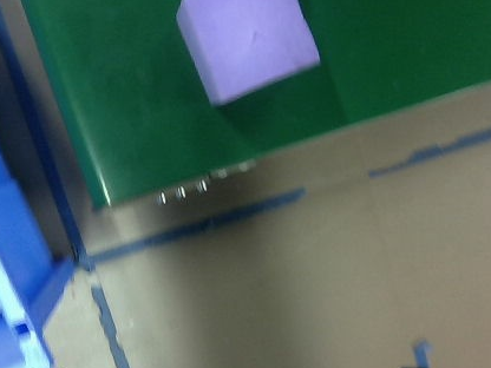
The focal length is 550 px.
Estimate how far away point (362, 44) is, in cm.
34.9
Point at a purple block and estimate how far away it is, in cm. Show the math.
Pixel: (248, 28)
Edge pixels: (190, 55), (300, 9)
Apparent size = sqrt((300 - 190)^2 + (55 - 9)^2) = 119 px
Physical size: about 7.2 cm
Depth = focal length * physical size / apparent size = 550 * 7.2 / 119 = 33.3 cm
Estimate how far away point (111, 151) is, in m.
0.355
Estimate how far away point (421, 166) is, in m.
0.434
